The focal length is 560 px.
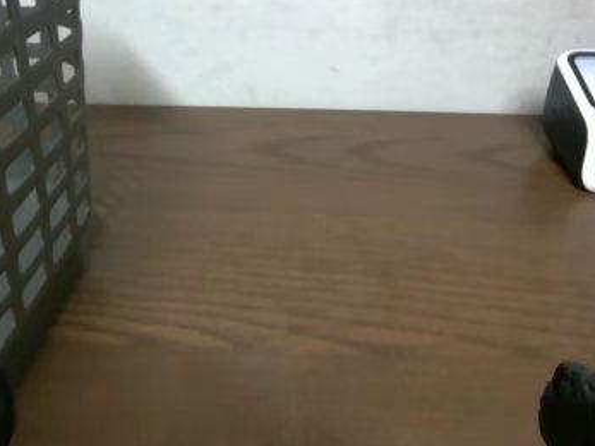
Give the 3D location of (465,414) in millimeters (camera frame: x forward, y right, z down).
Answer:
(292, 85, 97)

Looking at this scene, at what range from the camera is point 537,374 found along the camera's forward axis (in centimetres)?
31.4

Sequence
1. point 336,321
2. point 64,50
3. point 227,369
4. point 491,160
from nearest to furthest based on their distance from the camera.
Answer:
1. point 64,50
2. point 227,369
3. point 336,321
4. point 491,160

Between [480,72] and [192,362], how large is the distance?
1.430ft

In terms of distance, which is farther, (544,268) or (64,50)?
(544,268)

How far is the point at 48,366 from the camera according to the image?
0.31 m

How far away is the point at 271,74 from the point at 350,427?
0.41 meters

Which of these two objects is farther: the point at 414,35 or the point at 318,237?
the point at 414,35

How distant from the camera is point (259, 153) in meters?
0.52

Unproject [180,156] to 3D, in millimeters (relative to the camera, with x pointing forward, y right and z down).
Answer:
(513, -109, -62)

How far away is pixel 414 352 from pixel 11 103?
0.25 metres

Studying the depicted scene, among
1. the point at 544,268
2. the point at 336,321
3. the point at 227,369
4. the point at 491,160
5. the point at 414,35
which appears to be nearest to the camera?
the point at 227,369

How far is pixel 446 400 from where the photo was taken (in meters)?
0.30

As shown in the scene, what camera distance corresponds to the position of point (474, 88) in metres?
0.59

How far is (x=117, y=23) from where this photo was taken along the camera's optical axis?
56.0cm

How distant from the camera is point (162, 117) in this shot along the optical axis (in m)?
0.58

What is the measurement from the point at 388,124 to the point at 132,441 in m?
0.41

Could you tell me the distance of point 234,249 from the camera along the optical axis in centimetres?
39.9

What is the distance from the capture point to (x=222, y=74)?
590mm

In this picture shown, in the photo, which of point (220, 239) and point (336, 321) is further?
point (220, 239)

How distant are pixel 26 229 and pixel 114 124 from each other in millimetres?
327

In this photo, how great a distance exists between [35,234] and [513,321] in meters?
0.28

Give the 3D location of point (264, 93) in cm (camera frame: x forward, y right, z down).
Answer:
(60.0, -3.6, -14.1)
